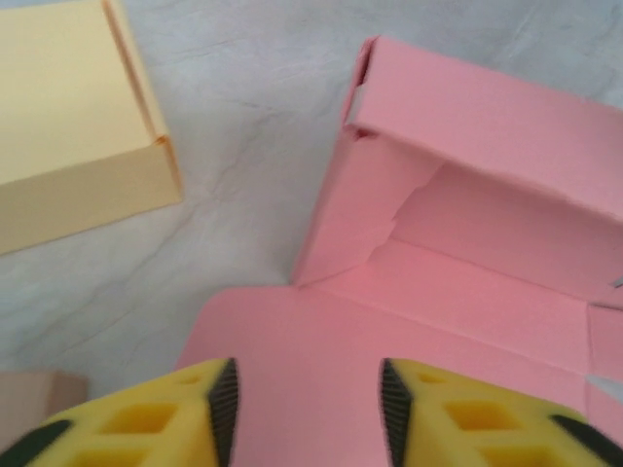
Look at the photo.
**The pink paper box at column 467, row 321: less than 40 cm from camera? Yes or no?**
Yes

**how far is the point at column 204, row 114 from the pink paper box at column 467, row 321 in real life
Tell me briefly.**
About 18.2 cm, straight-line.

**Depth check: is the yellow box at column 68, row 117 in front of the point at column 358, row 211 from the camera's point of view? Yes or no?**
No

